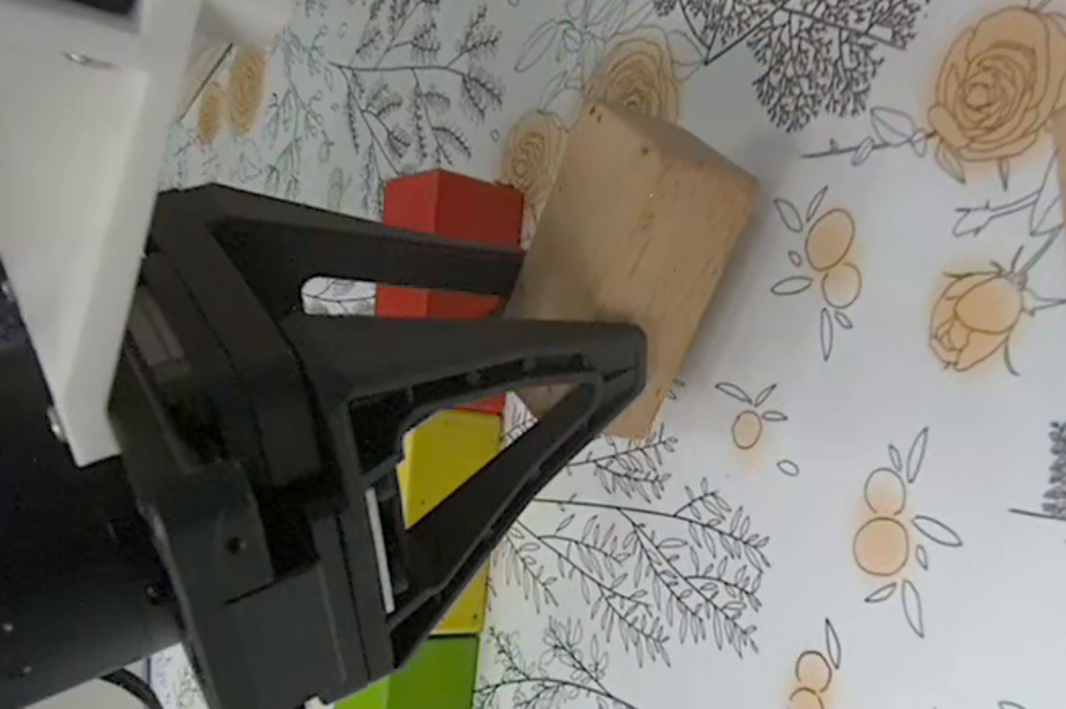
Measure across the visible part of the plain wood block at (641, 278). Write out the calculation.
True size ≈ 4.0 cm
Opposite edges: (534, 230), (705, 307)
Size in pixels = √((705 - 534)² + (307 - 230)²) = 188 px
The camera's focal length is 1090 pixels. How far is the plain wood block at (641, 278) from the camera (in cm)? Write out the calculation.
Distance from the camera = focal length × true size / size in pixels = 1090 × 4.0 / 188 = 23.2 cm
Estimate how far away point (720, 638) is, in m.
0.246
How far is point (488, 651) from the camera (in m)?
0.314
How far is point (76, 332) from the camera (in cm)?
15.3
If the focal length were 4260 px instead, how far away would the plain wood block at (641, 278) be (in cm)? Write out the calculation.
Distance from the camera = focal length × true size / size in pixels = 4260 × 4.0 / 188 = 90.6 cm
